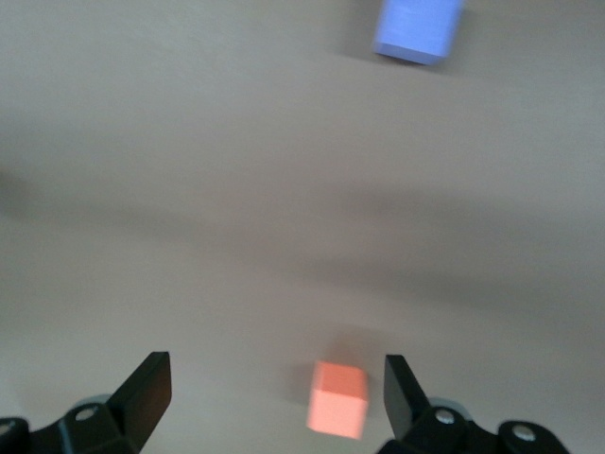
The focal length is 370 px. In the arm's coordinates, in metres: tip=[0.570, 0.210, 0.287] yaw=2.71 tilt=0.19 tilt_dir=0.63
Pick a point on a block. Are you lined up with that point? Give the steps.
Block: pixel (338, 392)
Going straight down, the gripper lands at: (316, 210)
Gap right in the image ~ 0.031 m
Gap up in the image ~ -0.223 m
Image right, in the arm's axes = (cos(yaw), sin(yaw)) = (cos(2.71), sin(2.71)) = (-0.908, 0.418)
Image up, in the arm's axes = (-sin(yaw), cos(yaw)) = (-0.418, -0.908)
Move = gap right * image right + gap up * image up = 0.031 * (-0.908, 0.418) + (-0.223) * (-0.418, -0.908) = (0.065, 0.215) m
New position = tip + move = (0.570, 0.210) + (0.065, 0.215) = (0.635, 0.425) m
Distance to move = sqrt(0.065**2 + 0.215**2) = 0.225 m
Lined up (within 0.02 m)? 0.225 >= 0.02, so no
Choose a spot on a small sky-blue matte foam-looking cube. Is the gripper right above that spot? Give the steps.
Small sky-blue matte foam-looking cube: pixel (417, 28)
Going straight down, the gripper lands at: (316, 210)
Gap right in the image ~ 0.093 m
Gap up in the image ~ 0.183 m
Image right, in the arm's axes = (cos(yaw), sin(yaw)) = (cos(2.71), sin(2.71)) = (-0.908, 0.418)
Image up, in the arm's axes = (-sin(yaw), cos(yaw)) = (-0.418, -0.908)
Move = gap right * image right + gap up * image up = 0.093 * (-0.908, 0.418) + 0.183 * (-0.418, -0.908) = (-0.161, -0.127) m
New position = tip + move = (0.570, 0.210) + (-0.161, -0.127) = (0.409, 0.083) m
Distance to move = sqrt((-0.161)**2 + (-0.127)**2) = 0.205 m
Lined up (within 0.02 m)? 0.205 >= 0.02, so no
